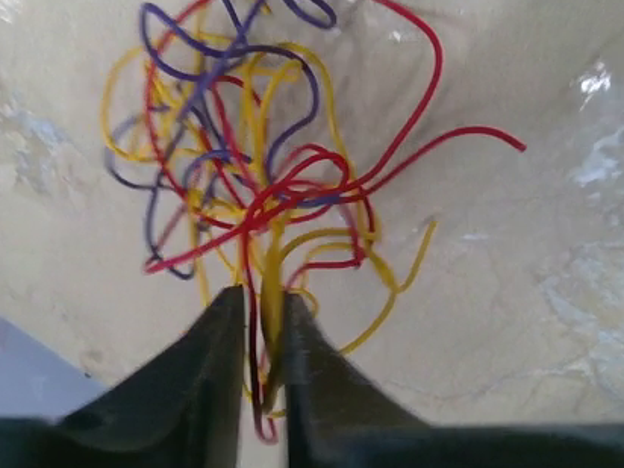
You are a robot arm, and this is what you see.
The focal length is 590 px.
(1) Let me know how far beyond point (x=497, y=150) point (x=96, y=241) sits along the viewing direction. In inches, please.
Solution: 3.7 inches
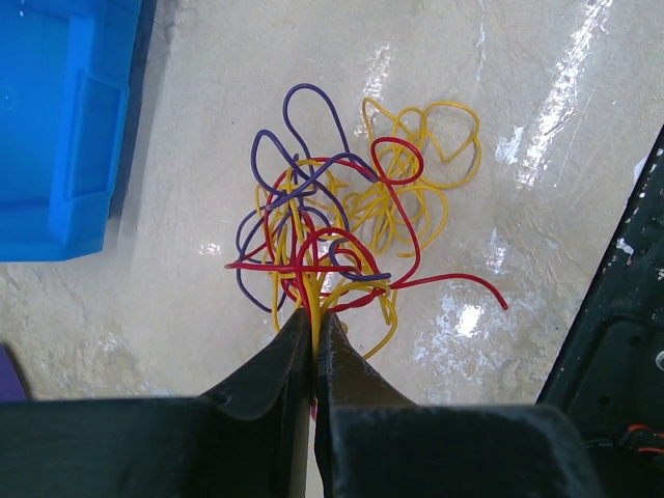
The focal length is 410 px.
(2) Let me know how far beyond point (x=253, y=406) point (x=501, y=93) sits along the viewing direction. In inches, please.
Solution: 6.1 inches
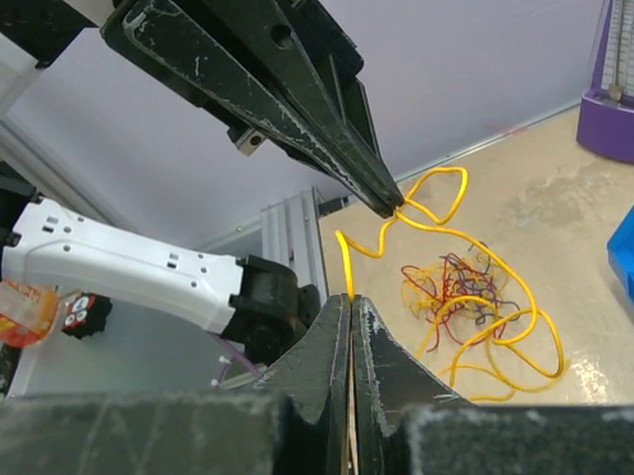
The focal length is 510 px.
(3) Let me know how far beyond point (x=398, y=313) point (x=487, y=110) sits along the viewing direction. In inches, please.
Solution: 5.7 inches
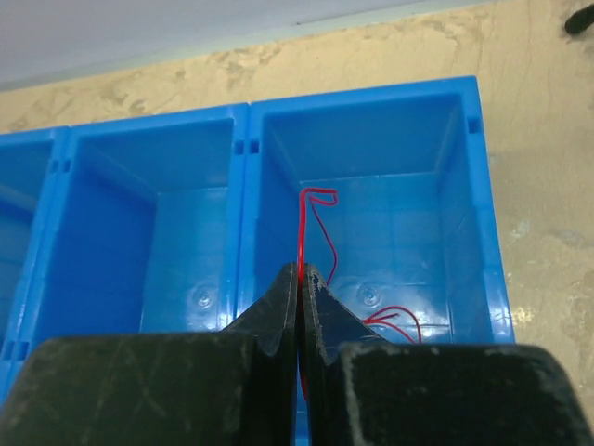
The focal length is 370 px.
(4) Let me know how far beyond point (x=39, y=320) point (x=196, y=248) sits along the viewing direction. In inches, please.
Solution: 4.4 inches
